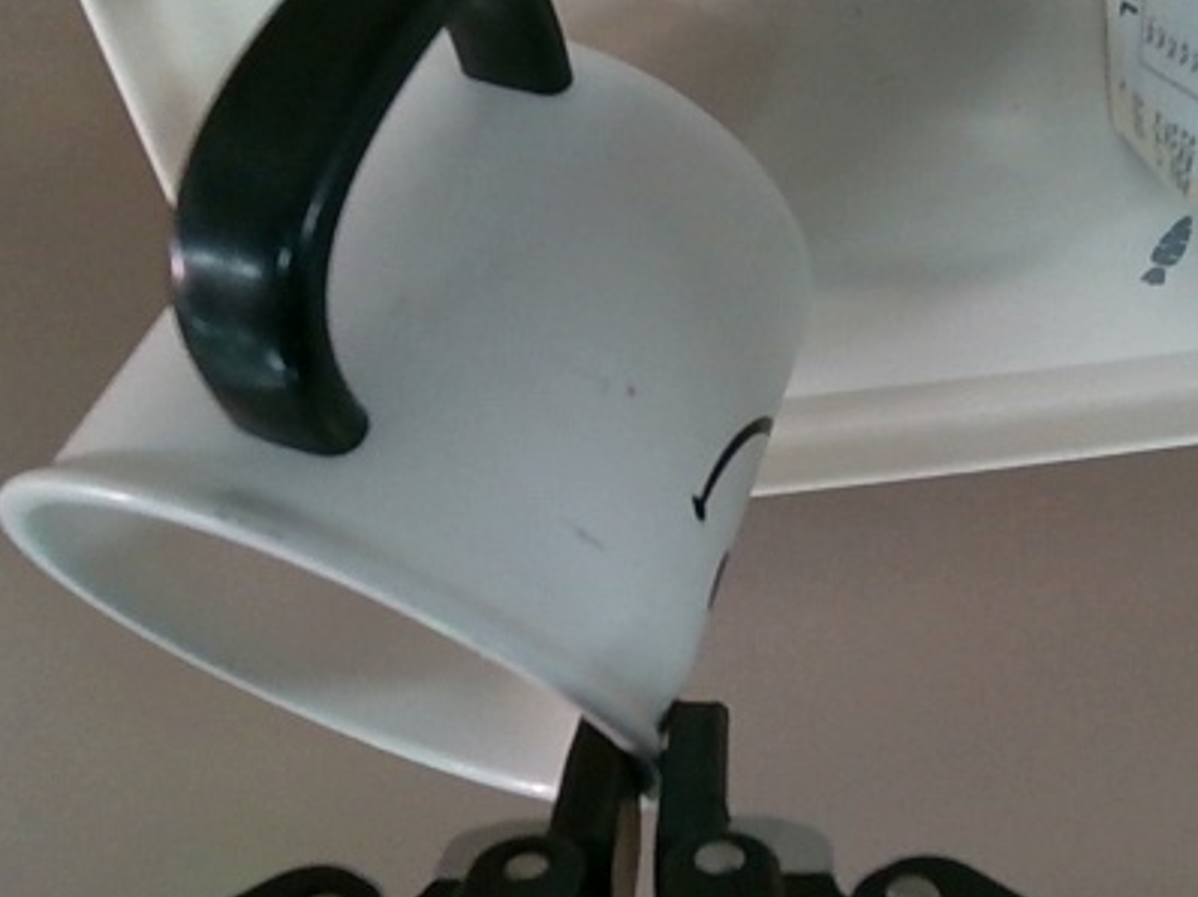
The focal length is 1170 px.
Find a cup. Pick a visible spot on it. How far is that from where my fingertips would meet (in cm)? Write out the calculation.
Where the fingertips would meet: at (655, 769), depth ~ 16.4 cm
Cup: at (413, 474), depth ~ 12.5 cm
Forward = object depth - fingertip depth = 12.5 - 16.4 = -3.9 cm
Right of the fingertips ~ -2.3 cm
Down from the fingertips ~ -4.7 cm
Distance = sqrt(forward**2 + right**2 + down**2) = sqrt((-3.9)**2 + (-2.3)**2 + (-4.7)**2) = 6.5 cm
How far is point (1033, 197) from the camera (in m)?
0.236
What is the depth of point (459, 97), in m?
0.152
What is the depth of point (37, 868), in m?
0.350
